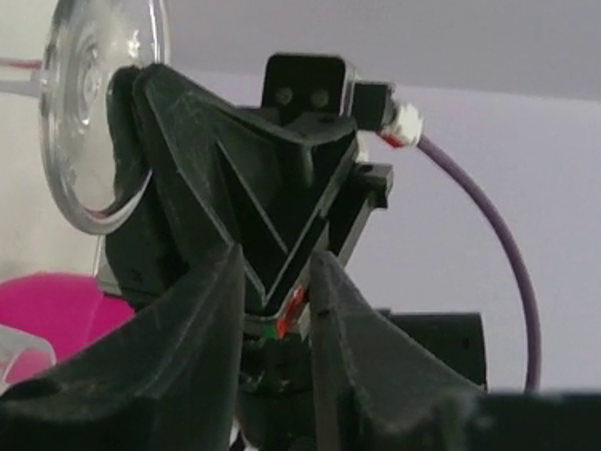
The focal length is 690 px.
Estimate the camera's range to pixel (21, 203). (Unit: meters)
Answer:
Roughly 0.626m from the viewpoint.
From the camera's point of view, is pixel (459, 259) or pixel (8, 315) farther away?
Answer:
It's pixel (459, 259).
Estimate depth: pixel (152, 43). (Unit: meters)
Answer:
0.179m from the camera.
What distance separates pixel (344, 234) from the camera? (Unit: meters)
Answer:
Depth: 0.259m.
